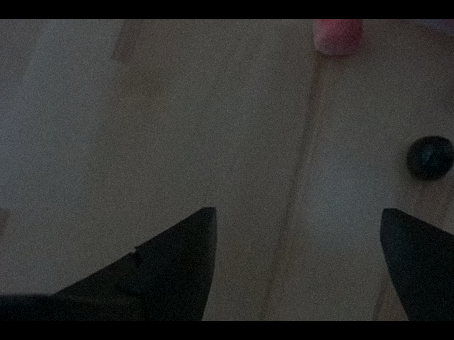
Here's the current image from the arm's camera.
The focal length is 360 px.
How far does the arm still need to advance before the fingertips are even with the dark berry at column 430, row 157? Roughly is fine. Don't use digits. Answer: seven centimetres
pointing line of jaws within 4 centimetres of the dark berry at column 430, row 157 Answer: no
